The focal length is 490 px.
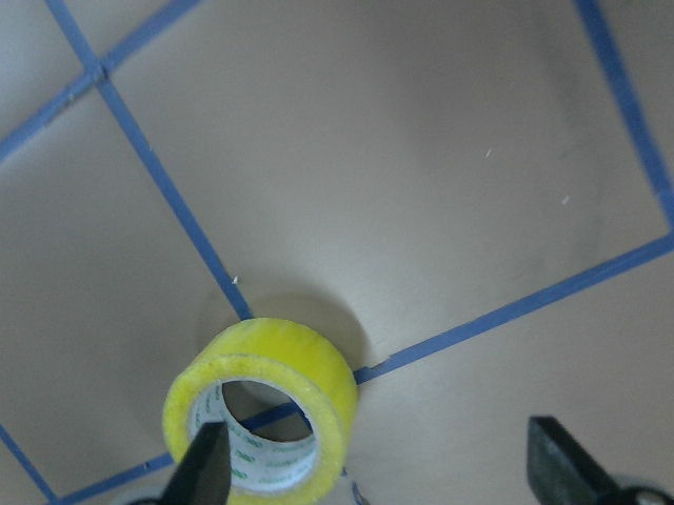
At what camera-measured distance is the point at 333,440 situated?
0.274 meters

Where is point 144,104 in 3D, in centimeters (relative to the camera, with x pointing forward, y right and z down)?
(28.2, -11.2, -8.5)

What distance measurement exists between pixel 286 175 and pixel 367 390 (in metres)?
0.147

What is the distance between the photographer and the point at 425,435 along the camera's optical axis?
32.1cm

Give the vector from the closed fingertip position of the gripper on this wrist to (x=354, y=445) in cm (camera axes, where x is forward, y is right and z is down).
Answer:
(17.3, -0.1, 7.4)

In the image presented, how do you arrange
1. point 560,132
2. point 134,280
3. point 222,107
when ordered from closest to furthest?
point 560,132
point 222,107
point 134,280

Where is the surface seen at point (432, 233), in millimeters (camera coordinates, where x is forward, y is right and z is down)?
(279, 53, -11)

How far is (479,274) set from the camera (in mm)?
282

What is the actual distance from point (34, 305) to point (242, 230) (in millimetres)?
166

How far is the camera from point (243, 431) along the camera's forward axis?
1.110 feet

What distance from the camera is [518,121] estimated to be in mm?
254

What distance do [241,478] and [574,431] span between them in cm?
20.9

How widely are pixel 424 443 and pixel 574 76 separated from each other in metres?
0.236

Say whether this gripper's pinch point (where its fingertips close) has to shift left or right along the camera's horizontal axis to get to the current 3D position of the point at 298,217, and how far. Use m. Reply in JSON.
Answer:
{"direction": "left", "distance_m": 0.036}

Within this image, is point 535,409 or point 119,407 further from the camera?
point 119,407

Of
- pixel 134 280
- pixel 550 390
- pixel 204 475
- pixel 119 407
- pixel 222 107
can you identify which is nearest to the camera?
pixel 204 475

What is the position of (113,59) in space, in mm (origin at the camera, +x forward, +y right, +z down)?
(276, -128, -109)

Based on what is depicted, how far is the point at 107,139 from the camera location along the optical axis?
292 millimetres

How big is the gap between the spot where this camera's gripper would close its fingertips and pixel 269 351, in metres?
0.124

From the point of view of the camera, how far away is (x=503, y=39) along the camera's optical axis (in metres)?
0.243

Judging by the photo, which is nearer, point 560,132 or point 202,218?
point 560,132

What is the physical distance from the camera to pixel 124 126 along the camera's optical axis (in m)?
0.288

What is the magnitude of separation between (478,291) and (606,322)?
0.073 meters

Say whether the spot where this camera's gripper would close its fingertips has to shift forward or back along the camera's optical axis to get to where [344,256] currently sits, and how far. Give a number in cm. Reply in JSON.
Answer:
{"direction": "forward", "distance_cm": 13.2}

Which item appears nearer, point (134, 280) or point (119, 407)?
point (134, 280)

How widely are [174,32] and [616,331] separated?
0.300 meters

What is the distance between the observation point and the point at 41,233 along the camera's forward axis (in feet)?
1.049
